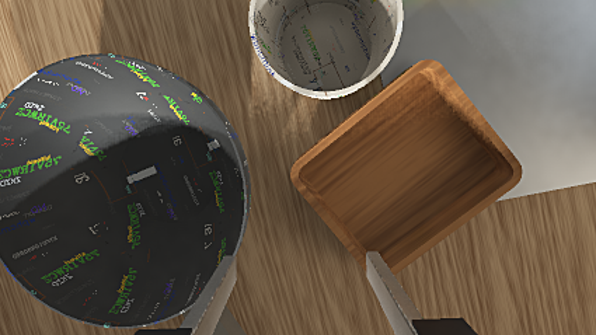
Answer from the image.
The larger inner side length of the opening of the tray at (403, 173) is 12.6 cm.
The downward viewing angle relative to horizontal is 79°.
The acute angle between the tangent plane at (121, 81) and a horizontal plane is 60°.
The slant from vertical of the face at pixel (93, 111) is 38°.
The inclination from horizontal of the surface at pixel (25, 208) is 71°.
